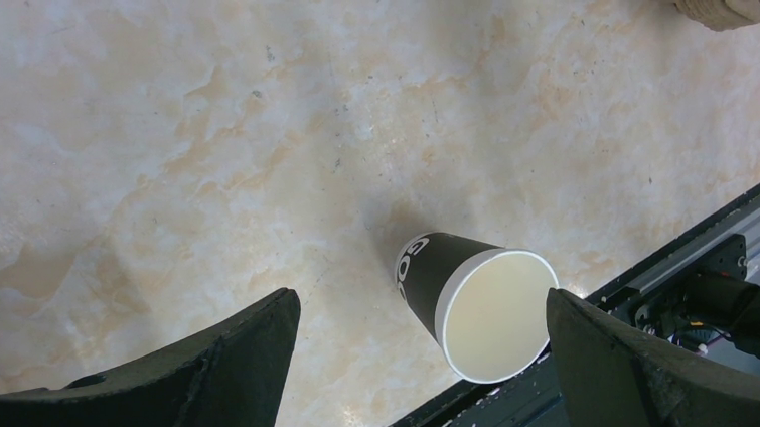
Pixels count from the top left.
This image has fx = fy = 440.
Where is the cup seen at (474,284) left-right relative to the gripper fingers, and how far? Right 3 cm
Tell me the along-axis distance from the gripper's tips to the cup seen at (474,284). About 6 cm
